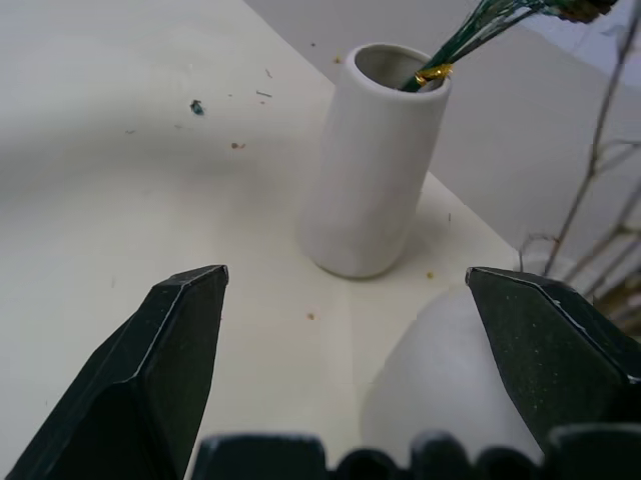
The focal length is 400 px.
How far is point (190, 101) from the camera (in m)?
0.395
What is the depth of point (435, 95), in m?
0.197
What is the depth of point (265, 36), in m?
0.504
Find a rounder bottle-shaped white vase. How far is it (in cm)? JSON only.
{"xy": [382, 129], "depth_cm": 20.5}
